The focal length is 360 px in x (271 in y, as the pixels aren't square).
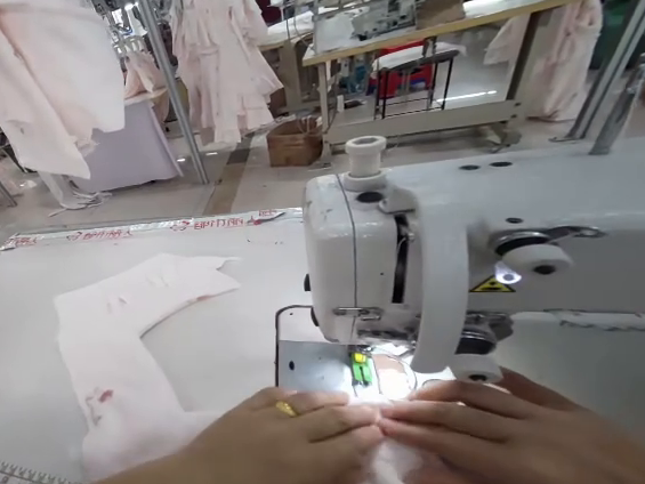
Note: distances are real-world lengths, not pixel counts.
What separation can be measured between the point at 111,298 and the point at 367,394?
284 mm

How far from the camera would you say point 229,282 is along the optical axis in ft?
1.414

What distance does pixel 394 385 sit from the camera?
335 millimetres

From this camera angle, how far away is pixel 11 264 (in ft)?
1.540

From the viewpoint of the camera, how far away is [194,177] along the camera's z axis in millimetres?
2475

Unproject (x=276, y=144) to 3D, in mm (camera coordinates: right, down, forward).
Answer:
(-257, -793, 2323)

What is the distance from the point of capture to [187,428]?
263mm

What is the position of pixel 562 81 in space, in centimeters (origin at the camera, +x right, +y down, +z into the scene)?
(112.5, -113.3, 273.4)

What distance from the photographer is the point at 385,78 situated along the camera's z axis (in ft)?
10.215

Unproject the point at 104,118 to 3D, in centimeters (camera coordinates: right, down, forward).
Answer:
(-29.0, -24.5, 44.8)

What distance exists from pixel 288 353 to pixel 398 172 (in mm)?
234

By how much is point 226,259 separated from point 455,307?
0.346 meters

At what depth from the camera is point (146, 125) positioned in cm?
202.6

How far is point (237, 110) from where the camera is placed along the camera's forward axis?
2127 mm

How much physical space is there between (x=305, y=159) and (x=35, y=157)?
2158mm

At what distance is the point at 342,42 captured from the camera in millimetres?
1872
